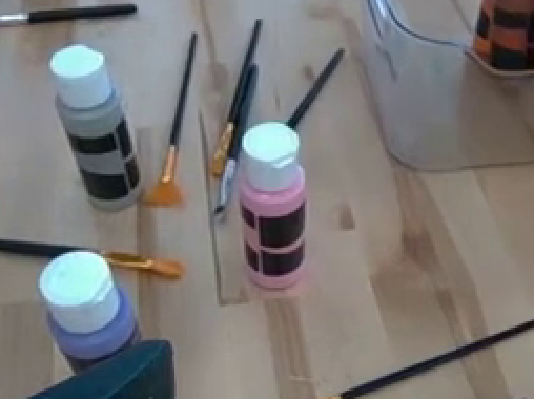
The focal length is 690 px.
1. Which is the far one, the purple bottle at (x=91, y=316) or the pink bottle at (x=274, y=196)?
pink bottle
2. How wide is the pink bottle at (x=274, y=196), so I know how far to open the claw? Report lengths in inches.
1.3
3. Not the length, the width: how wide is the grey-labelled bottle at (x=91, y=114)? Report lengths in inches.
1.2
